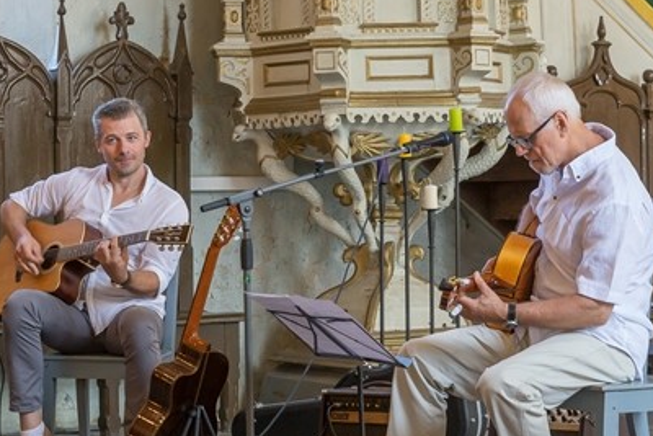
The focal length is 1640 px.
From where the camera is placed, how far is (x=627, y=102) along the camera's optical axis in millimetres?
8796

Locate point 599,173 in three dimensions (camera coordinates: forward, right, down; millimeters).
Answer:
(4732, 779, -125)

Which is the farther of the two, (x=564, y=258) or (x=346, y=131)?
(x=346, y=131)

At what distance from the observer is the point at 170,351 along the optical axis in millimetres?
6029

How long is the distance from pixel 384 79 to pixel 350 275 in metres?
1.19

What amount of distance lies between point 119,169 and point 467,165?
2497 millimetres

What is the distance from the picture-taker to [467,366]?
4923mm

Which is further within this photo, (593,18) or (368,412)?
(593,18)

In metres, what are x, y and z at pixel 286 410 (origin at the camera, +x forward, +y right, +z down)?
(6.70, -0.16, 0.79)

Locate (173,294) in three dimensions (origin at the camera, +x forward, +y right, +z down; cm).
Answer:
(617, -58, 29)

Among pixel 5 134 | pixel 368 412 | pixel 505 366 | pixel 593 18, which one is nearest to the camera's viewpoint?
pixel 505 366

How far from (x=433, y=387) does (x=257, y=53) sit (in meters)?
3.27

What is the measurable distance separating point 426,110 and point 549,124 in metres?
2.79

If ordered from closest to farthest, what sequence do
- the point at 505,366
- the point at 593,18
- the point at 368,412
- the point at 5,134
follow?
the point at 505,366
the point at 368,412
the point at 5,134
the point at 593,18

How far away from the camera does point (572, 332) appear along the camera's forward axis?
472 centimetres

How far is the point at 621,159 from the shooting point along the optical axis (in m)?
4.78

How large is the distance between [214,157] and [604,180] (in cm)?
382

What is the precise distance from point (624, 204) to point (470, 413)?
1.60 m

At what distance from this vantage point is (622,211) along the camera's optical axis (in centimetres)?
464

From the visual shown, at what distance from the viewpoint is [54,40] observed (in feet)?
25.9

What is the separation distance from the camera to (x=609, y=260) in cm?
463

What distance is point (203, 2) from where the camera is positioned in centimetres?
822
